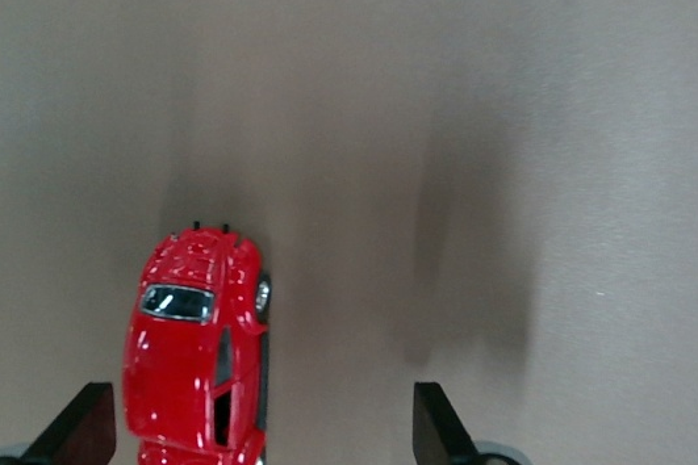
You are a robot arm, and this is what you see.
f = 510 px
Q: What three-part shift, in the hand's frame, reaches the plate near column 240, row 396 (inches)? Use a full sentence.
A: I don't see a plate.
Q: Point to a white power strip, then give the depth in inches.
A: I don't see any white power strip in this image.
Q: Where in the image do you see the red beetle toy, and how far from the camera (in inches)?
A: column 196, row 372, 5.7 inches
